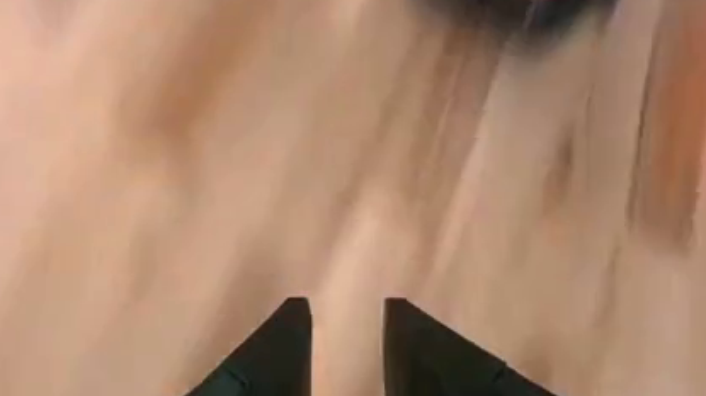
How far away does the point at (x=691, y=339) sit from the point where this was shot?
29.6 centimeters or so.
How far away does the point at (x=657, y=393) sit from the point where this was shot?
27.9 centimeters or so.
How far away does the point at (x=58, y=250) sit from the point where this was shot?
23.7 centimeters or so.
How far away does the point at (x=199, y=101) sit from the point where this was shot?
28.4 centimeters or so.
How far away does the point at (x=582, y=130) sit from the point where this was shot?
33.5 centimeters or so.
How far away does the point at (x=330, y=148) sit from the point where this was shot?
29.1 centimeters or so.
